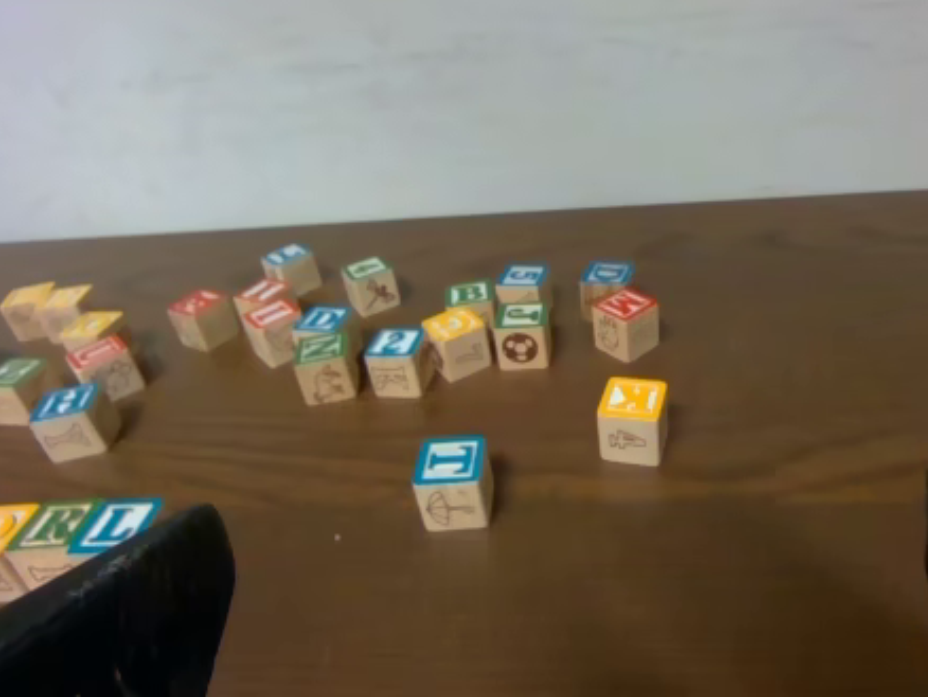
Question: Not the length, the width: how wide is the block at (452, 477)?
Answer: Approximately 3.4 centimetres.

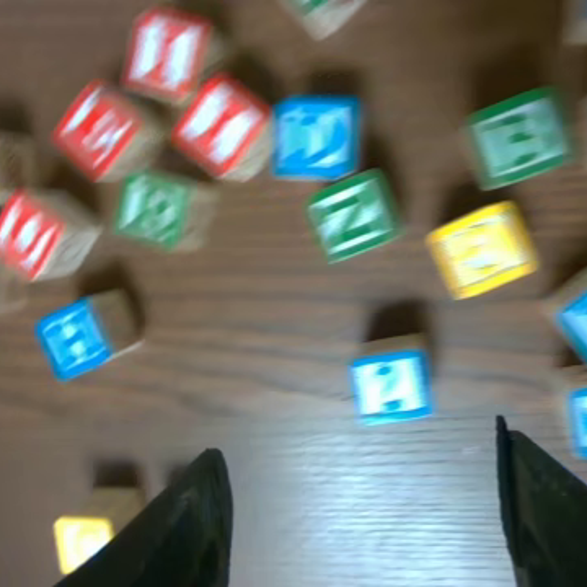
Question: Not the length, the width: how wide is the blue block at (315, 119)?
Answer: Approximately 3.4 centimetres.

